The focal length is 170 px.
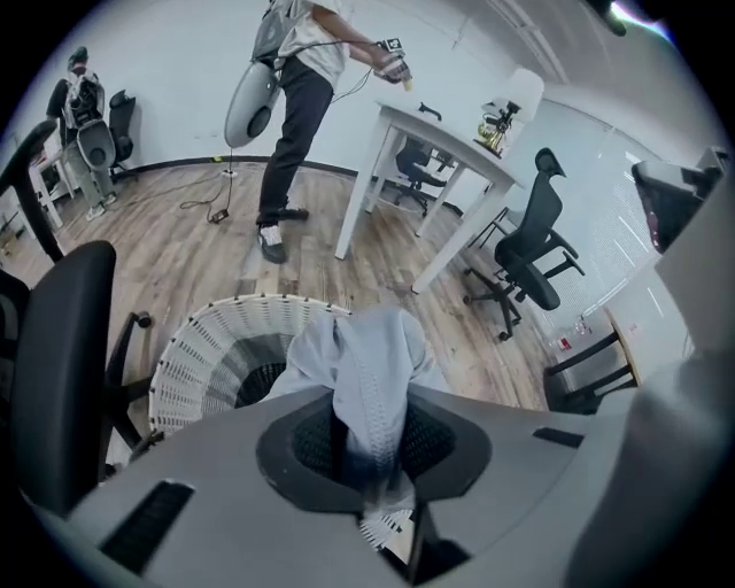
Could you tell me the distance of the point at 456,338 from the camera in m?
0.934

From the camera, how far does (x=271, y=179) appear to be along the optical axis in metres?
0.652

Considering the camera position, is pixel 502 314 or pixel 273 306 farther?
pixel 502 314

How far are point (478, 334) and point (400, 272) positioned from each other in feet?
2.192

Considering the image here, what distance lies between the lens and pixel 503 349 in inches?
40.33

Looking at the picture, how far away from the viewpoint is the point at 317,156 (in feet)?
5.690

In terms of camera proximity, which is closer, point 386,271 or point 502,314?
point 386,271

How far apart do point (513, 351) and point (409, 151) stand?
86.14 inches

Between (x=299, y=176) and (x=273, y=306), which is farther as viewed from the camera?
(x=299, y=176)

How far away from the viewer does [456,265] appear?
1457 mm

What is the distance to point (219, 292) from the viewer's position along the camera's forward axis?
62.4 cm

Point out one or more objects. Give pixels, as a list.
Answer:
- pale blue garment [368,369]

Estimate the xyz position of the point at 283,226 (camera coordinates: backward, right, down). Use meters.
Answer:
(-0.996, -0.528, -0.437)

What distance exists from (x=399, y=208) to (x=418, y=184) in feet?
1.423

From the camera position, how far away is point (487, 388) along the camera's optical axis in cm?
79.1

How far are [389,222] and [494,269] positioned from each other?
1.405 metres

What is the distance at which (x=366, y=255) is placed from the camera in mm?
1084

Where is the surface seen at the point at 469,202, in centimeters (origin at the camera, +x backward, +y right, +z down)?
(-238.9, 167.2, -151.7)
